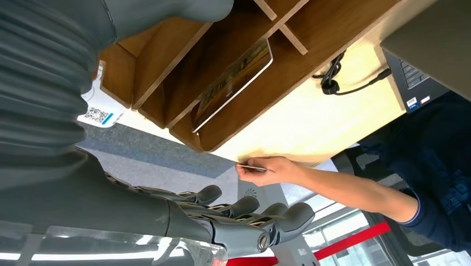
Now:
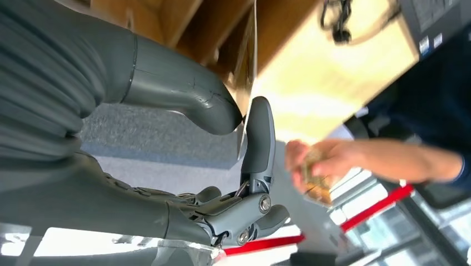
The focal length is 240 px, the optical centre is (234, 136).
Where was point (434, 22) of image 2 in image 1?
[421, 82]
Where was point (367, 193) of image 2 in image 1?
[349, 219]
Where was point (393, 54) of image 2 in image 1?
[381, 104]
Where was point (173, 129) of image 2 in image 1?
hidden
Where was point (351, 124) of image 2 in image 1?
[338, 158]
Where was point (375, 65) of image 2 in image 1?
[362, 113]
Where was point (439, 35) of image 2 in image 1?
[426, 95]
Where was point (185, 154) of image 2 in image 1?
[173, 158]
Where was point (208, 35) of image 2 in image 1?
[181, 93]
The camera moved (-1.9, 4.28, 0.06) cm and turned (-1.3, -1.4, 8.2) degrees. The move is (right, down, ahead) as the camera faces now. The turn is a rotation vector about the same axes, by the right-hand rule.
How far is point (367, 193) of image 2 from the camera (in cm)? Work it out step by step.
Match in image 1: (349, 219)
Lens distortion: small
Corrected for the turn = (349, 219) rotated by (1.3, 1.4, -8.2) degrees = (366, 196)
Disparity in y = 196 - 193 = 3 px, too small to triangulate
Depth ≈ 328.8 cm
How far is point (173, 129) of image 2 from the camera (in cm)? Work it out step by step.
Match in image 1: hidden, so can't triangulate
Depth ≈ 143.6 cm
